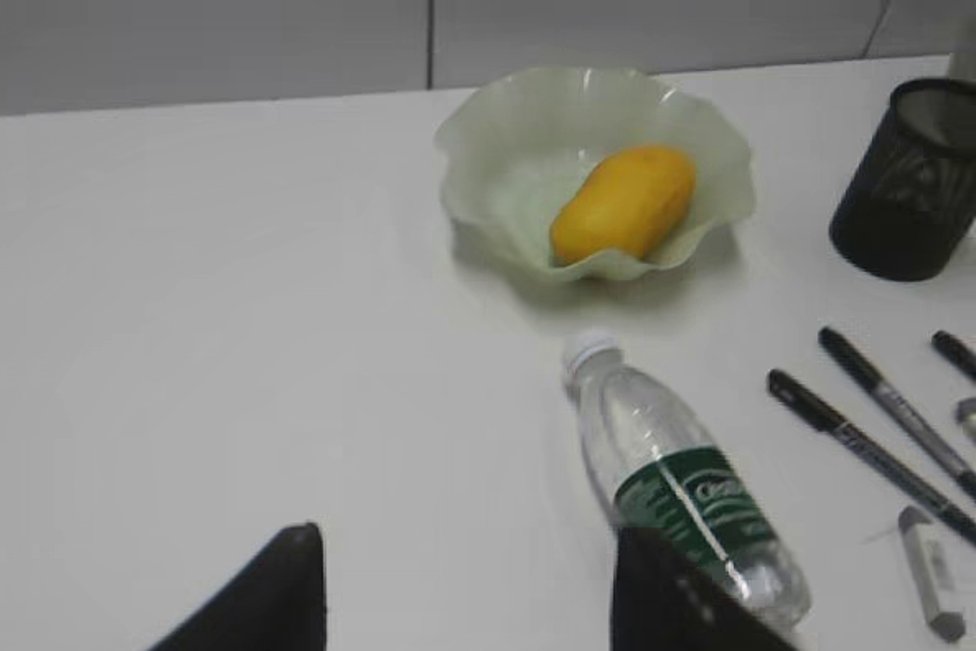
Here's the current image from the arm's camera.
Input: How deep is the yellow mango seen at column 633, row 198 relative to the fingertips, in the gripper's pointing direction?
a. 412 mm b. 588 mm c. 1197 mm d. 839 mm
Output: a
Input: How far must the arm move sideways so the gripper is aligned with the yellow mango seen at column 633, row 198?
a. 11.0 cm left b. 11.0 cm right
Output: b
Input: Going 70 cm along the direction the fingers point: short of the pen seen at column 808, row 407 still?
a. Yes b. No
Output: b
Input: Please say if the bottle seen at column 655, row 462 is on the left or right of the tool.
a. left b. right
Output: b
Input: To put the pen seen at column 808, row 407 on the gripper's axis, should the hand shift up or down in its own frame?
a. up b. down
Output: b
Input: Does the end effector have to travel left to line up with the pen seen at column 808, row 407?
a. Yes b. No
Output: b
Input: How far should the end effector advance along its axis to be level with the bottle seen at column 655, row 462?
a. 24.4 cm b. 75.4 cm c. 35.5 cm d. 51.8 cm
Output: a
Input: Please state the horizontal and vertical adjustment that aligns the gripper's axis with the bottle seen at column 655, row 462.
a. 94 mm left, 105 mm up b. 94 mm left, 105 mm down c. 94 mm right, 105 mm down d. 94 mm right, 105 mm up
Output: c
